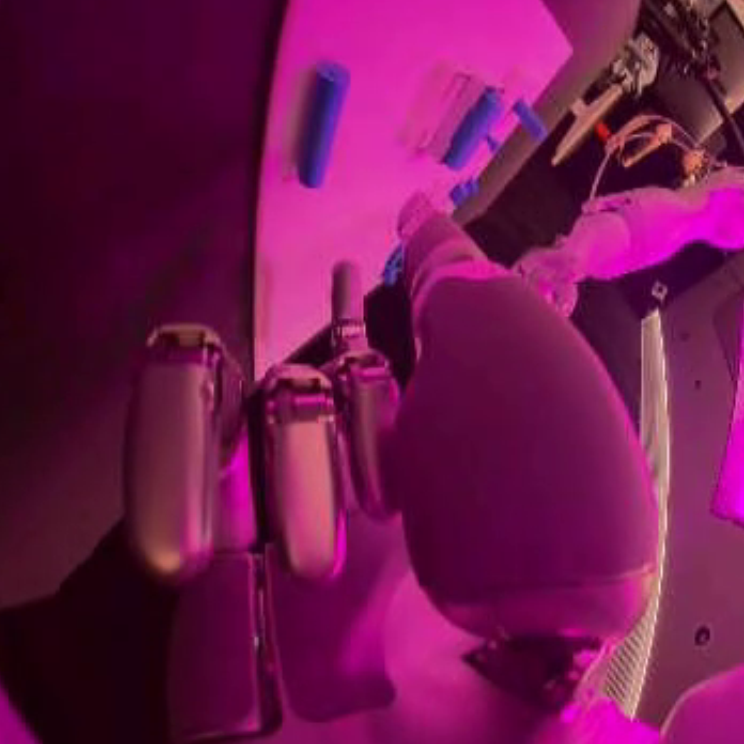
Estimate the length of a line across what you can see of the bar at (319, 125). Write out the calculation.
Real span: about 4.8 cm
Edges: (307, 187), (332, 64)
Span in the image = sqrt((332 - 307)^2 + (187 - 64)^2) = 126 px
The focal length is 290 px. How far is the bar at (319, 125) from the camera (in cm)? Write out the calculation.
Depth = focal length * real span / span in the image = 290 * 4.8 / 126 = 11.0 cm
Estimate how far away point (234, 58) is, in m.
0.070
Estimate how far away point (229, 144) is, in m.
0.096
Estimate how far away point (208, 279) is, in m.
0.145
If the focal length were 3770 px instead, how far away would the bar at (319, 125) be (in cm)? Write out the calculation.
Depth = focal length * real span / span in the image = 3770 * 4.8 / 126 = 143.6 cm
